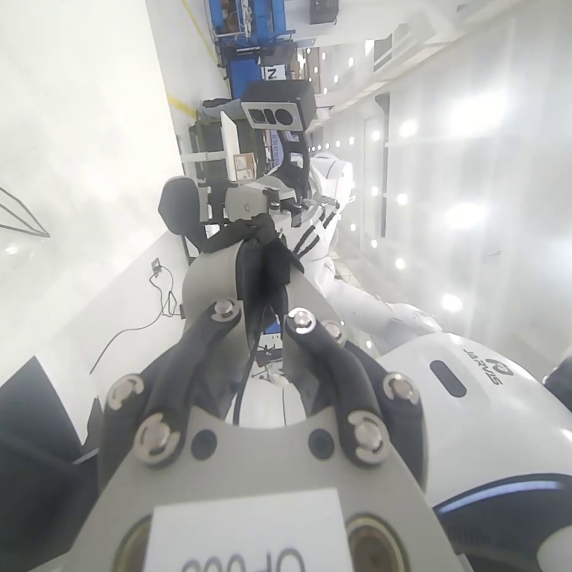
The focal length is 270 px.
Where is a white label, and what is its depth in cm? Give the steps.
Location: (294, 533)
Edges: (151, 531), (345, 531)
Apparent size = 345 − 151 = 194 px
Physical size ≈ 3.4 cm
Distance from the camera = focal length × physical size / apparent size = 270 × 3.4 / 194 = 4.7 cm
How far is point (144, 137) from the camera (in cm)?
53.2
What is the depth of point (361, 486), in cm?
5.4
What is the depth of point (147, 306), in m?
1.820
